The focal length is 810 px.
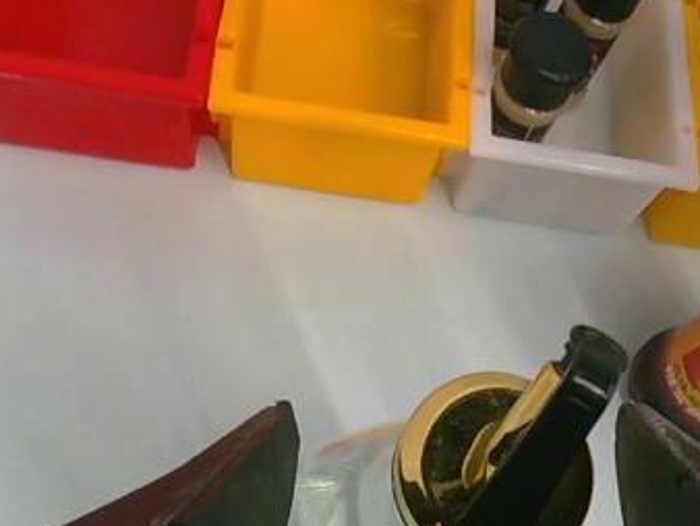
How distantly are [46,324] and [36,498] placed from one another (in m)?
0.082

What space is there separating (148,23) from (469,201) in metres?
0.204

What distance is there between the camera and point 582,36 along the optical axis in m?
0.382

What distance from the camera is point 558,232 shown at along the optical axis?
0.459 m

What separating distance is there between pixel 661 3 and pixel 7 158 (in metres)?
0.357

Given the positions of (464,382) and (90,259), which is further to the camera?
(90,259)

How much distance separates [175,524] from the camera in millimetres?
93

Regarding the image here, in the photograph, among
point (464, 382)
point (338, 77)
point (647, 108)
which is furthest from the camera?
point (338, 77)

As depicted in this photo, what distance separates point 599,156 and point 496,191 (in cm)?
6.0

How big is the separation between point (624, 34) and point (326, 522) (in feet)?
1.291

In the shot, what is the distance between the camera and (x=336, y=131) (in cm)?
38.3

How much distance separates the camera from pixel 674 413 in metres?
0.385

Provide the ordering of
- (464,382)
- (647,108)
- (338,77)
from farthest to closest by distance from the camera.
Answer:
(338,77)
(647,108)
(464,382)

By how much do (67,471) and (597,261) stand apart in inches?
11.62

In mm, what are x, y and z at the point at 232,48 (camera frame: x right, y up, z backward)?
(-52, 97, -390)

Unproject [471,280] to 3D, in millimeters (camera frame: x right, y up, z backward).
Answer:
(67, -10, -440)

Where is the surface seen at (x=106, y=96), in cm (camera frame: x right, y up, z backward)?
(-10.4, 7.2, -37.6)

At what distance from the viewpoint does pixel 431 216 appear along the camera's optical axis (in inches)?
17.85

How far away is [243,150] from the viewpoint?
1.376 ft

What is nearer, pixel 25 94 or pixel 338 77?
pixel 25 94

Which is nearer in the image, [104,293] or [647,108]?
[104,293]

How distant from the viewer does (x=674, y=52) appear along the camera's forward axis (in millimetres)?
427

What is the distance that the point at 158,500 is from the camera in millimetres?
103
